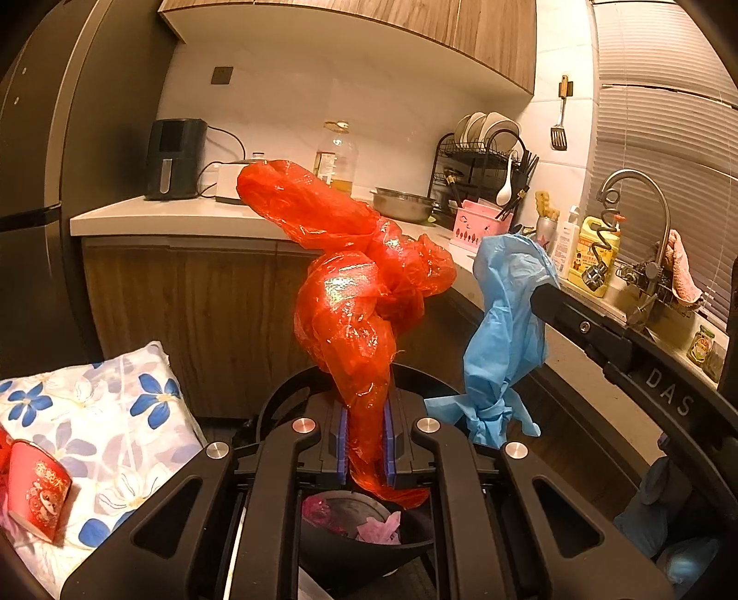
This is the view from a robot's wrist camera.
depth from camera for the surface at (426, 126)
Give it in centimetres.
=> 114.7 cm.
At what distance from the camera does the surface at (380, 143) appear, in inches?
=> 44.6 in.
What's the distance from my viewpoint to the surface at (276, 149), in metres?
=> 1.016 m.
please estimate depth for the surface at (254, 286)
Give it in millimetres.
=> 699 mm.
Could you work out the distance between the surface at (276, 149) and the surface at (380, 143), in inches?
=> 18.1 in.
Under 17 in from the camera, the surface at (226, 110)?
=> No.
